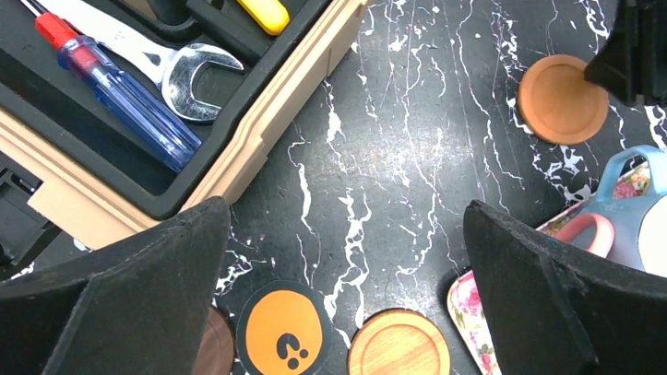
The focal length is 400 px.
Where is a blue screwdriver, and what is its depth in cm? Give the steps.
Location: (172, 142)
Endpoints: (63, 66), (91, 38)
Size in the image = √((91 − 63)² + (66 − 38)²) = 40 px
Physical size ≈ 2.2 cm
Distance from the camera = focal length × physical size / size in the image = 400 × 2.2 / 40 = 22.0 cm
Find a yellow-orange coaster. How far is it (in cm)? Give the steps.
Location: (398, 346)
Endpoints: (352, 342), (445, 342)
Size in the image = 445 − 352 = 93 px
Physical size ≈ 8.1 cm
Distance from the camera = focal length × physical size / size in the image = 400 × 8.1 / 93 = 34.8 cm
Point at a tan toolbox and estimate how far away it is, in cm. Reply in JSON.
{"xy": [75, 199], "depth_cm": 18.1}
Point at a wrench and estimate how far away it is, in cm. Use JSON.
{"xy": [170, 65], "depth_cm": 23.1}
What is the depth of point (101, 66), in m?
0.218
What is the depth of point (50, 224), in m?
0.217
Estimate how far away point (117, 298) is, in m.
0.078
